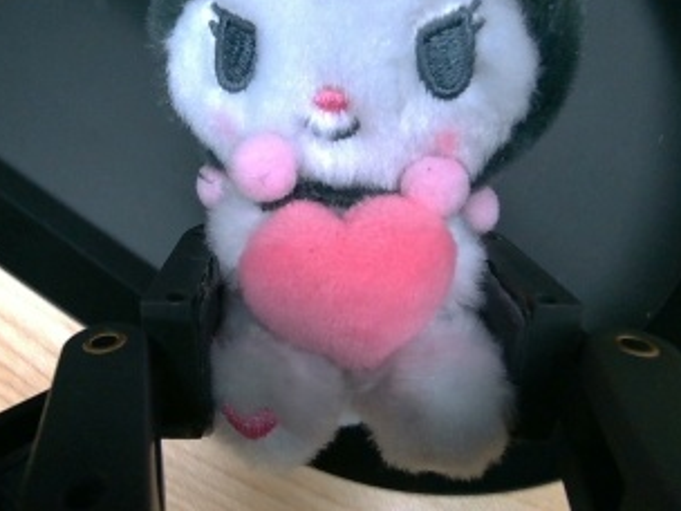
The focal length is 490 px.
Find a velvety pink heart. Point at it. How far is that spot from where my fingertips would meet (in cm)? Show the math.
Where the fingertips would meet: at (337, 270), depth ≈ 11.2 cm
Velvety pink heart: at (343, 276), depth ≈ 6.5 cm
Forward = object depth − fingertip depth = 6.5 − 11.2 = -4.7 cm
Right of the fingertips ≈ -0.3 cm
Down from the fingertips ≈ -0.2 cm
Total distance = √(forward² + right² + down²) = √((-4.7)² + (-0.3)² + (-0.2)²) = 4.7 cm
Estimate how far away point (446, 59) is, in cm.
6.3
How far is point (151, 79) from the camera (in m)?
0.124
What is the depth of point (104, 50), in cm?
12.4
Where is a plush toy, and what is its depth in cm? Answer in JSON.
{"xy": [368, 84], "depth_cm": 6.4}
